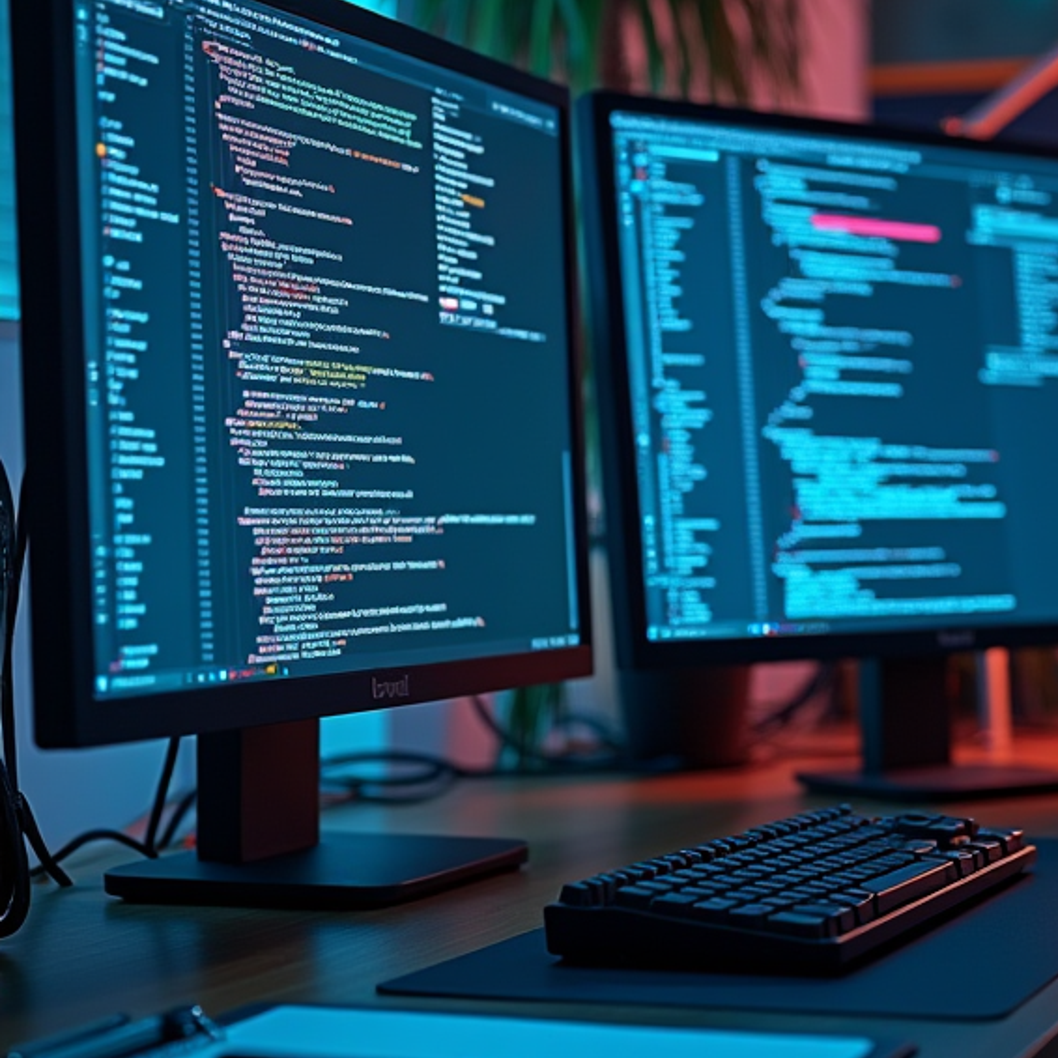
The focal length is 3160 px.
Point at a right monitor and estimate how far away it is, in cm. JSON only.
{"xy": [886, 393], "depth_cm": 214.0}
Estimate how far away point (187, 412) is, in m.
1.591
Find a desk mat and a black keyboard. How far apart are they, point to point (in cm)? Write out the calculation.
Desk mat: at (886, 984), depth: about 144.9 cm
Black keyboard: at (787, 894), depth: about 151.2 cm
Offset across the image: about 5.3 cm
Depth offset = 151.2 - 144.9 = 6.3 cm
Total distance = sqrt(offset across the image^2 + depth offset^2) = sqrt(5.3^2 + 6.3^2) = 8.2 cm
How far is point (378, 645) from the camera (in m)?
1.744
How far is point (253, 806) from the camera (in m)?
1.743
